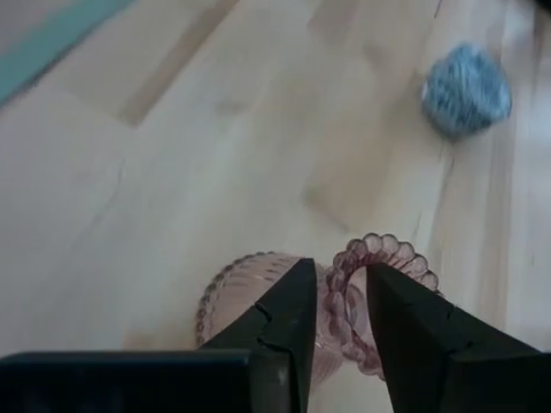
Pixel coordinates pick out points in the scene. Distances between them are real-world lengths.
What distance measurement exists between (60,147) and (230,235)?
0.271ft

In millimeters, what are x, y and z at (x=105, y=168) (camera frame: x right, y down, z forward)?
(-75, -17, 173)

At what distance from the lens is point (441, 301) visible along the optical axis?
2.94 inches

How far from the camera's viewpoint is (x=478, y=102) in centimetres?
24.8

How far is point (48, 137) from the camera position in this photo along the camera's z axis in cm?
16.8

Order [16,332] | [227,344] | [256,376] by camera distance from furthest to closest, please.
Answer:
[16,332] → [227,344] → [256,376]

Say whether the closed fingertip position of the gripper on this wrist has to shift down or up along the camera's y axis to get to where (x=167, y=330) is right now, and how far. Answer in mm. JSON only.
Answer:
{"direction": "down", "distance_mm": 33}

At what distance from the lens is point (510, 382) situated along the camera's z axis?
0.133ft

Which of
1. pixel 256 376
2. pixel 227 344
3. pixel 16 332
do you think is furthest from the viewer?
pixel 16 332

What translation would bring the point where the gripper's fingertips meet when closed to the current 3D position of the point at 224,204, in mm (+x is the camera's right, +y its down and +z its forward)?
(-45, -21, 78)

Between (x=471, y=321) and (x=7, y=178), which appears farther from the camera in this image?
(x=7, y=178)

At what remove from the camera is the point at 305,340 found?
0.243 feet

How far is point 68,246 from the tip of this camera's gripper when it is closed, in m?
0.12

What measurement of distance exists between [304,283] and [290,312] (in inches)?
0.62

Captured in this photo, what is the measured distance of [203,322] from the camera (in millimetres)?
169

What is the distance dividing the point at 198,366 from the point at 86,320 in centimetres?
14.1

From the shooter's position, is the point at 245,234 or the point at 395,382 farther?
the point at 245,234

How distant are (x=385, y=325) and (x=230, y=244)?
10.9 centimetres

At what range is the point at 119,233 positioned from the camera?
0.17 m

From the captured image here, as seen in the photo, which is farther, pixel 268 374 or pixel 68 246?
pixel 68 246

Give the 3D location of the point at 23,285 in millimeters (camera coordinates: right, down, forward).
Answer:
(-97, 30, 151)

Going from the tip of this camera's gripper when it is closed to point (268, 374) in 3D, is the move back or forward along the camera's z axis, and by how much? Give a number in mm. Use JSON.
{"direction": "back", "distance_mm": 66}

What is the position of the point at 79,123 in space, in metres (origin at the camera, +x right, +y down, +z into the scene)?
(-0.087, -0.037, 0.174)

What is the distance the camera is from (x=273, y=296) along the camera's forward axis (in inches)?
3.14

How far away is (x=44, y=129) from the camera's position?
0.553 feet

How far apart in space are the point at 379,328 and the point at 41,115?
6.50 inches

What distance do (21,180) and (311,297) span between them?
0.459ft
